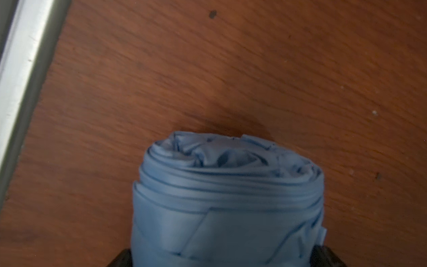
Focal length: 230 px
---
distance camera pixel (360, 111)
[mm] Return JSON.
{"answer_mm": 112}

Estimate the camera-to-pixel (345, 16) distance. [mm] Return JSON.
{"answer_mm": 102}

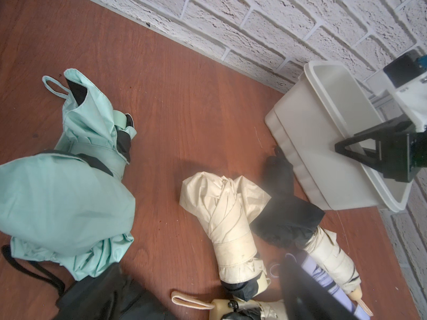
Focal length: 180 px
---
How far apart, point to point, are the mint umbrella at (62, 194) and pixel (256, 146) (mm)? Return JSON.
{"answer_mm": 351}

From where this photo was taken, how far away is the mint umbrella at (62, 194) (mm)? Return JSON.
{"answer_mm": 135}

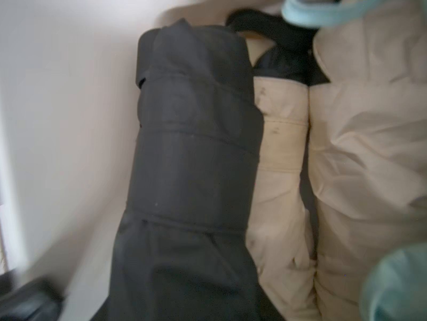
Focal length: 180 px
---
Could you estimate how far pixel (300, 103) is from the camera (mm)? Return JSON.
{"answer_mm": 108}

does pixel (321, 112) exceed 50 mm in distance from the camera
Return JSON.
{"answer": true}

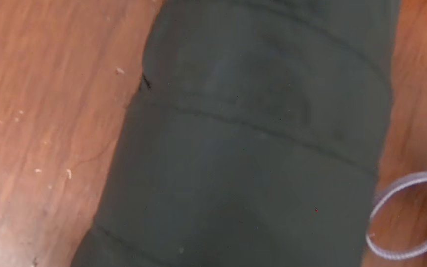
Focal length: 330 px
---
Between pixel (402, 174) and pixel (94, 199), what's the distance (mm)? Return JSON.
{"answer_mm": 102}

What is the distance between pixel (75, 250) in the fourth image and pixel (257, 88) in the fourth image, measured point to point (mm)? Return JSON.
{"answer_mm": 67}

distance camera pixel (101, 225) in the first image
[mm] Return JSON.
{"answer_mm": 105}

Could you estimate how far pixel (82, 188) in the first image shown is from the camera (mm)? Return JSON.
{"answer_mm": 101}

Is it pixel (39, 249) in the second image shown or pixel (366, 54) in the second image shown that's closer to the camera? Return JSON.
{"answer": "pixel (39, 249) in the second image shown"}

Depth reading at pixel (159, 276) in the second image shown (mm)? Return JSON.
{"answer_mm": 220}

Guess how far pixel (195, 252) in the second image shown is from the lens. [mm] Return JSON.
{"answer_mm": 253}

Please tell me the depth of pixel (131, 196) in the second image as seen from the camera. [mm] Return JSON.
{"answer_mm": 181}

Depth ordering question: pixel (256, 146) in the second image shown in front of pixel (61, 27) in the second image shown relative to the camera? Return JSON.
{"answer": false}

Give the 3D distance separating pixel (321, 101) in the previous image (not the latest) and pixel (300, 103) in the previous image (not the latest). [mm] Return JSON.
{"answer_mm": 11}

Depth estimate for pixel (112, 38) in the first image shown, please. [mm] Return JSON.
{"answer_mm": 92}

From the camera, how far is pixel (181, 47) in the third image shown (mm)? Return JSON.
{"answer_mm": 70}

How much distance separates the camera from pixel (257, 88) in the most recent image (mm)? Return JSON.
{"answer_mm": 77}

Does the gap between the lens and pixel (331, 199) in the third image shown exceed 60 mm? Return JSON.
{"answer": true}

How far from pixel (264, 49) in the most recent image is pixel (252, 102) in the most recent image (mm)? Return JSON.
{"answer_mm": 12}

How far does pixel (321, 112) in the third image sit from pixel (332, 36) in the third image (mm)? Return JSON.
{"answer_mm": 32}

